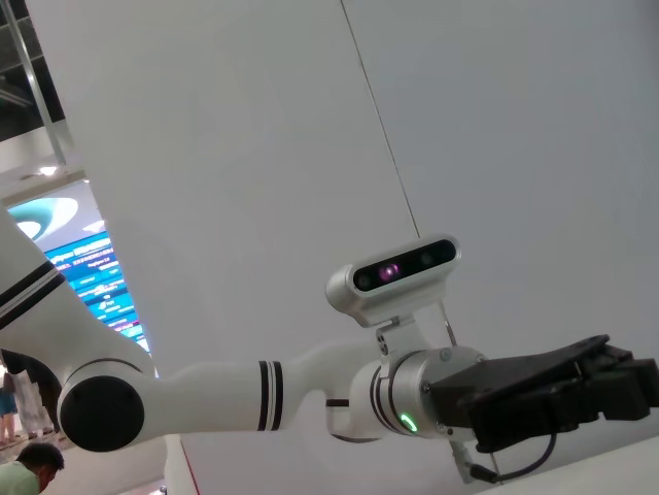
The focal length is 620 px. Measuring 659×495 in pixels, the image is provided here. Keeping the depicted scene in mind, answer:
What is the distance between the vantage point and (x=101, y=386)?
19.82 inches

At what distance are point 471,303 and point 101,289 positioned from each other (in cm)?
434.1

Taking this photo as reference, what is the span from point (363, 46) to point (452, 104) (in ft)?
0.43

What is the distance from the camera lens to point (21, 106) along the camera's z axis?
413.8cm

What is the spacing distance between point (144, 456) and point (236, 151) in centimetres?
357.7

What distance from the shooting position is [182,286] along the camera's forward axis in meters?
0.81

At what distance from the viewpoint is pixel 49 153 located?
13.449 feet

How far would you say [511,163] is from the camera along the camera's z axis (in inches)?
30.35

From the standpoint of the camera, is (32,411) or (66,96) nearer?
(66,96)

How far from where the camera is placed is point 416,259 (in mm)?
454

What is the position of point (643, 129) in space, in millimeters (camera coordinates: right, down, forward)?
(367, -144, 754)

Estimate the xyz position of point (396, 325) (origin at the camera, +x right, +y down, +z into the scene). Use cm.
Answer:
(4.6, 5.8, 47.6)

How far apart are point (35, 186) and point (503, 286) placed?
13.473 ft

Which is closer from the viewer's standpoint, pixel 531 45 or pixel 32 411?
pixel 531 45

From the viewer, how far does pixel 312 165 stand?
793 millimetres

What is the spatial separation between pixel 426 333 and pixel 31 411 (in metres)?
4.42

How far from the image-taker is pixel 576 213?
2.515 ft

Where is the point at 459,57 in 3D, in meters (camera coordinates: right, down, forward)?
(0.152, -0.236, 0.771)

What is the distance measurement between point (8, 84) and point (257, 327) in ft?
13.37

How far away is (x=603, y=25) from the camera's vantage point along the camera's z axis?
75.3cm
